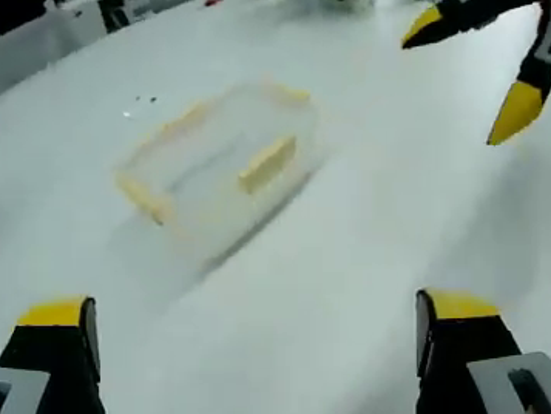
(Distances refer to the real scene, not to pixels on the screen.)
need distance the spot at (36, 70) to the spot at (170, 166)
about 83.4 centimetres

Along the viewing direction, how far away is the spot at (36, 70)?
about 74.3 centimetres

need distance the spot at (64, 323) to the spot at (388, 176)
about 29.3 centimetres

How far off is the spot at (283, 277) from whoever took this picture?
about 25.1 centimetres

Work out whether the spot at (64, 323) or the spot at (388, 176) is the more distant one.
the spot at (388, 176)

